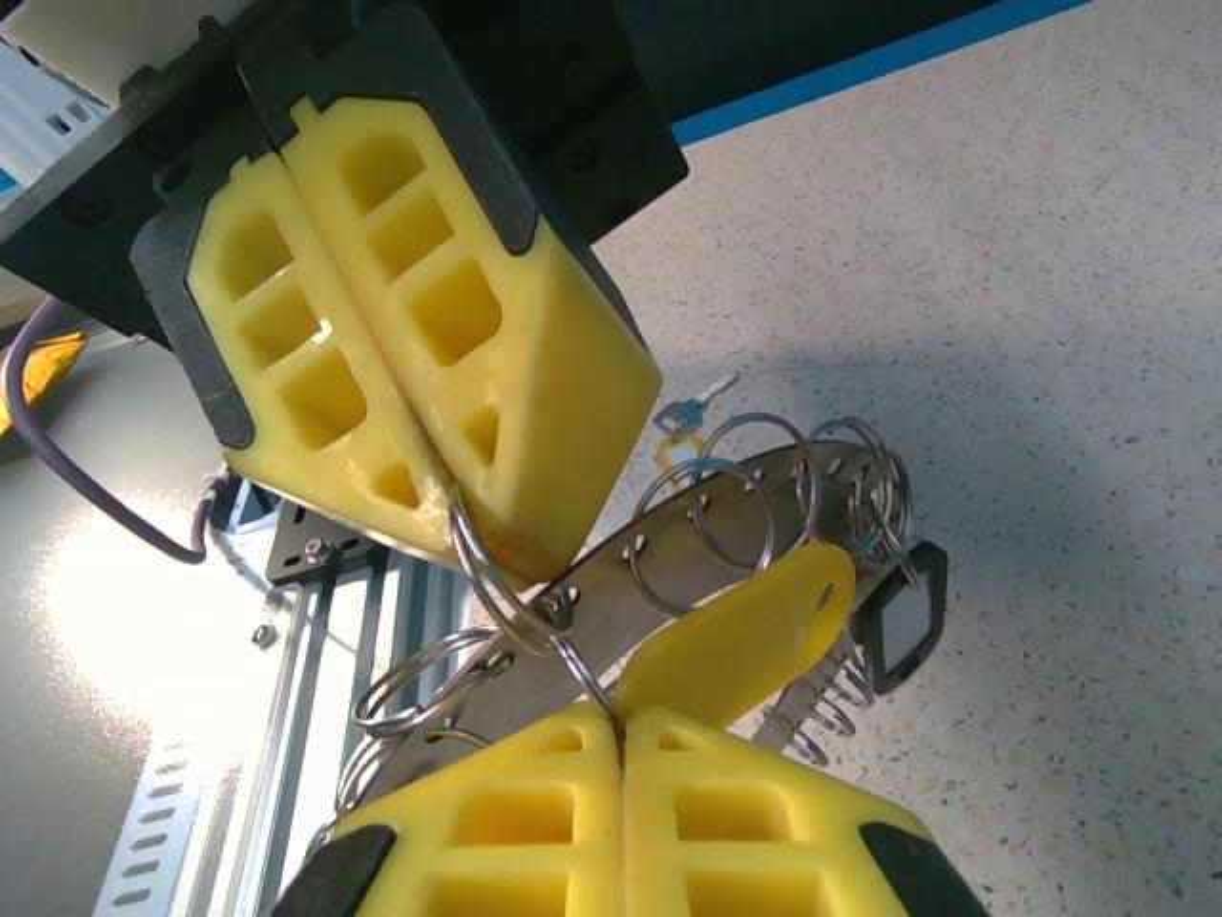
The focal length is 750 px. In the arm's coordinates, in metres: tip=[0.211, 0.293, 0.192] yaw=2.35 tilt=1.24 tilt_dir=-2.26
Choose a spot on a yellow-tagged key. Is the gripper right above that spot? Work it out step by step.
Yellow-tagged key: pixel (736, 642)
Going straight down, the gripper lands: below the image
Error right in the image ≈ 0.014 m
Error up in the image ≈ 0.018 m
Image right, in the arm's axes = (cos(yaw), sin(yaw)) = (cos(2.35), sin(2.35)) = (-0.703, 0.711)
Image up, in the arm's axes = (-sin(yaw), cos(yaw)) = (-0.711, -0.703)
Move = error right * image right + error up * image up = 0.014 * (-0.703, 0.711) + 0.018 * (-0.711, -0.703) = (-0.023, -0.003) m
Goal = tip + move = (0.211, 0.293) + (-0.023, -0.003) = (0.188, 0.290) m
Length of the move = sqrt((-0.023)^2 + (-0.003)^2) = 0.023 m
Lined up (within 0.02 m)? 0.023 >= 0.02, so no
